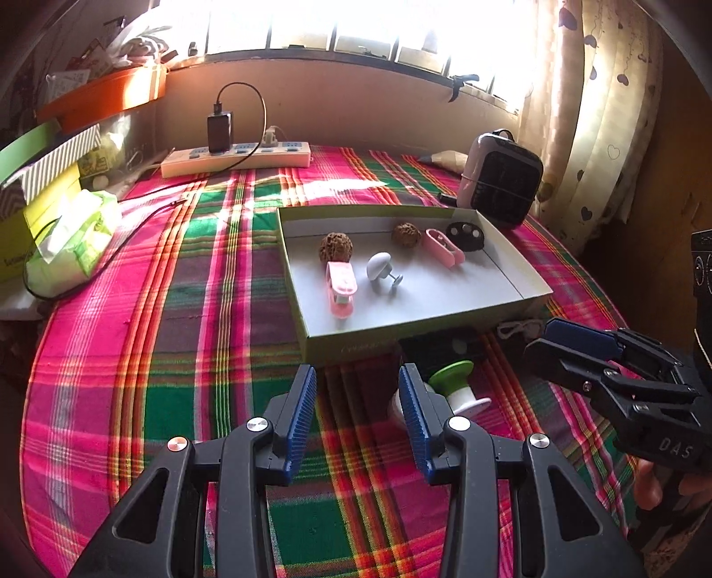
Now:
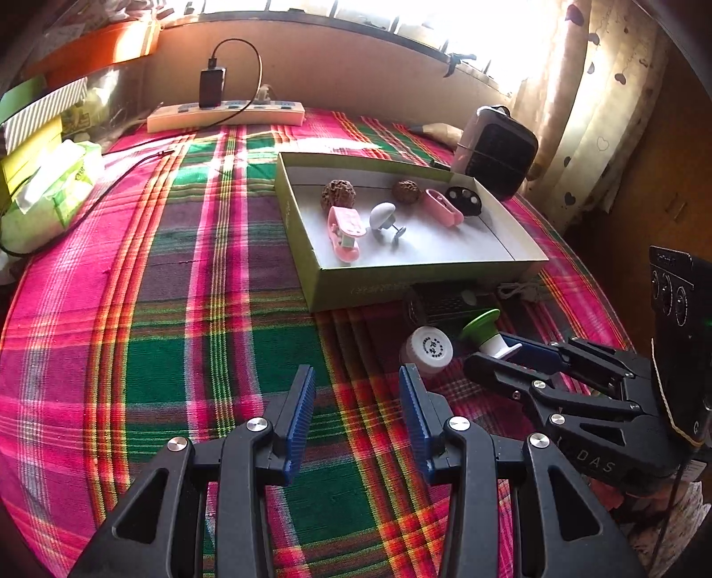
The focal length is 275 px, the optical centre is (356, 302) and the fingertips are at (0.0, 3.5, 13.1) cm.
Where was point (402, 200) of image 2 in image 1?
[402, 244]
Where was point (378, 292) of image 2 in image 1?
[368, 349]
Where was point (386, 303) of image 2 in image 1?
[377, 357]
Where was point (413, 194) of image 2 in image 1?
[412, 238]
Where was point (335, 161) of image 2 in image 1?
[334, 210]
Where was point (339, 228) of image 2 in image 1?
[332, 285]
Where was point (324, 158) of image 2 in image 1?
[323, 208]
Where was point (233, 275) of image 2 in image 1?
[237, 330]
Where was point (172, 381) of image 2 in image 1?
[183, 423]
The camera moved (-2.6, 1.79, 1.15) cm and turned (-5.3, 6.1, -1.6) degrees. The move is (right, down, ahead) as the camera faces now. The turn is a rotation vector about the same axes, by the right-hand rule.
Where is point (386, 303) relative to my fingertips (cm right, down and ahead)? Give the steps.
Same point in image 1: (377, 357)
Lens distortion: small
Without the rotation = (377, 357) rotated by (5.3, -6.1, 1.6) degrees = (346, 331)
Disparity in x = 346 - 386 = -40 px
Pixels from centre = 346 - 356 = -10 px
Depth = (focal length * move right - pixels from centre * move ahead) / disparity = (275 * (-2.6) - (-10) * 1.15) / (-40) = (-715 - (-11.5)) / (-40) = -703.5 / (-40) = 17.6 cm
Right of the camera = (x - centre x) * depth / focal length = (386 - 356) * 17.6 / 275 = 1.9 cm
Down from the camera = (y - centre y) * depth / focal length = (303 - 302) * 17.6 / 275 = 0.1 cm
From the fingertips = (right, down, depth) - fingertips = (1.9, 0.1, 17.6) - (0.0, 3.5, 13.1) = (1.9, -3.4, 4.5) cm
If I closed now, would that point be between the fingertips? no
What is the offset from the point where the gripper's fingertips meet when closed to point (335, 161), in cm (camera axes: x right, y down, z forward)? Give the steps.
Same point in image 1: (334, 210)
Lens distortion: significant, but it mostly cancels in the depth
Without the rotation = (334, 210) rotated by (5.3, -6.1, 1.6) degrees = (306, 178)
Disparity in x = 306 - 335 = -29 px
Pixels from centre = 306 - 356 = -50 px
Depth = (focal length * move right - pixels from centre * move ahead) / disparity = (275 * (-2.6) - (-50) * 1.15) / (-29) = (-715 - (-57.5)) / (-29) = -657.5 / (-29) = 22.7 cm
Right of the camera ≈ -1.9 cm
Down from the camera ≈ -12.9 cm
From the fingertips = (right, down, depth) - fingertips = (-1.9, -12.9, 22.7) - (0.0, 3.5, 13.1) = (-1.9, -16.4, 9.6) cm
If I closed now, would that point be between the fingertips? no
